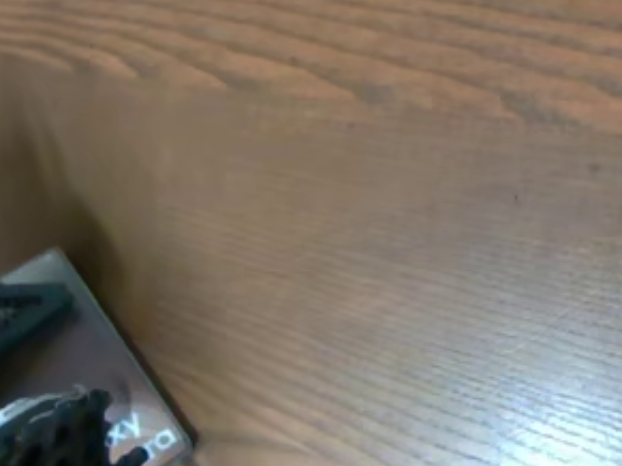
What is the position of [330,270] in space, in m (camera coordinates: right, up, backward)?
(0.011, -0.019, -0.361)

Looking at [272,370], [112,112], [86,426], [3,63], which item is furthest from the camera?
[3,63]

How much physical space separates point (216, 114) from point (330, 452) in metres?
0.195

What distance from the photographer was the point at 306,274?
0.369m

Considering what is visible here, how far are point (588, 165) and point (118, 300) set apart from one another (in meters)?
0.294

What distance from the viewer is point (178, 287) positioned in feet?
1.381

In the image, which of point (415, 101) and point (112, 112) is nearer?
point (415, 101)

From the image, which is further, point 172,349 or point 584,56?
point 172,349

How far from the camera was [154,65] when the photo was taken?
438mm

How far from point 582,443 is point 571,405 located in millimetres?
16

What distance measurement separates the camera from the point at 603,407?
280 mm

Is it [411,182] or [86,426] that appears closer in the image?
[86,426]

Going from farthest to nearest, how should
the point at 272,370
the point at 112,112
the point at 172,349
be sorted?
the point at 112,112
the point at 172,349
the point at 272,370

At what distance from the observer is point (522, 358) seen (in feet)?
0.987

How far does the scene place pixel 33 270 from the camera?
0.469 meters

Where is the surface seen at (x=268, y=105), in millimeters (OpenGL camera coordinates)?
(-22, 70, -386)

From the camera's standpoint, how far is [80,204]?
0.472 m

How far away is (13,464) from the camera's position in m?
0.087

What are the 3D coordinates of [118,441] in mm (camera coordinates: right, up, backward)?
(-105, -116, -421)

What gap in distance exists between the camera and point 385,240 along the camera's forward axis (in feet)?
1.121

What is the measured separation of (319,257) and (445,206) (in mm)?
76

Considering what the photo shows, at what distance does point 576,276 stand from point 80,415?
0.235 meters
